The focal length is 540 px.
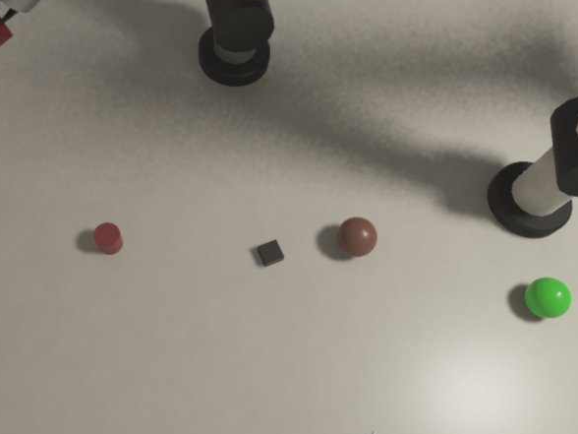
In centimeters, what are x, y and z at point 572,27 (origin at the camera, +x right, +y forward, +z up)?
(61.6, 122.5, 41.4)

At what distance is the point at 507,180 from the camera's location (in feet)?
3.232

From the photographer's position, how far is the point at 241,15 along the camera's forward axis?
880 millimetres

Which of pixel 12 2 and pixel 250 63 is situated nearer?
pixel 12 2

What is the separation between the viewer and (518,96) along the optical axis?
111.8 centimetres

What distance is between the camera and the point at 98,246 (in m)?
0.832

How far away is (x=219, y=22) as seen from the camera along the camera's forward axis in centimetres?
88.1

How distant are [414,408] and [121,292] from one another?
486 millimetres

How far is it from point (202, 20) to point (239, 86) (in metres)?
0.182

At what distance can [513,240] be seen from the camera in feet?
3.201

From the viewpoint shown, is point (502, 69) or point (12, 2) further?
point (502, 69)

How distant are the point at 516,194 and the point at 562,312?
0.212 meters

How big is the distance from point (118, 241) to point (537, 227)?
0.704 metres

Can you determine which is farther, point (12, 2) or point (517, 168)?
point (517, 168)

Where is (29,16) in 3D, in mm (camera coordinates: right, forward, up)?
(-512, 1033, 396)

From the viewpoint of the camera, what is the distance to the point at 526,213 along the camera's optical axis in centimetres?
96.2

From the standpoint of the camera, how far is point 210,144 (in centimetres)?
96.9

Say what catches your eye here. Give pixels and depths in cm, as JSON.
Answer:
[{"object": "cylinder", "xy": [108, 238], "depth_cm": 82.7}, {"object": "block", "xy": [270, 253], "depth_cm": 87.8}, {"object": "ball", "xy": [548, 297], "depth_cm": 87.1}]
